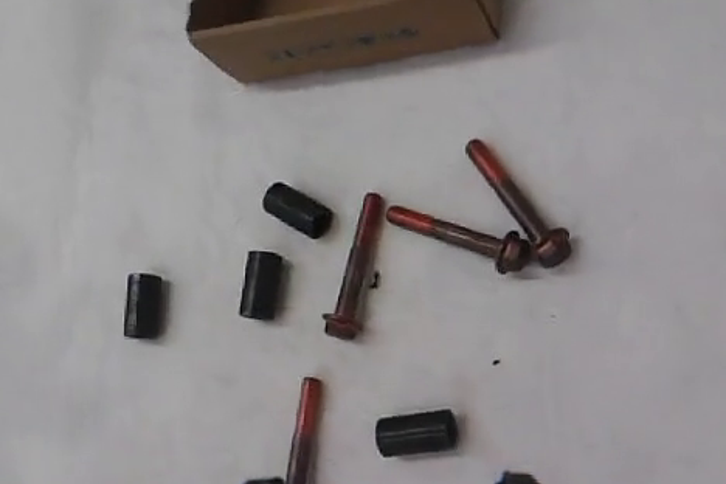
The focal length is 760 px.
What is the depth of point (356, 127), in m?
0.41
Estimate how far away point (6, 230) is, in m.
0.49
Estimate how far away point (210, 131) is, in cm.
44.5
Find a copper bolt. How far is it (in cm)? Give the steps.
Location: (343, 324)
Endpoints: (340, 339), (367, 194)
Apparent span = √((367 - 340)² + (339 - 194)²) = 147 px
Actual span ≈ 7.5 cm
Depth = focal length · actual span / apparent span = 760 · 7.5 / 147 = 38.8 cm
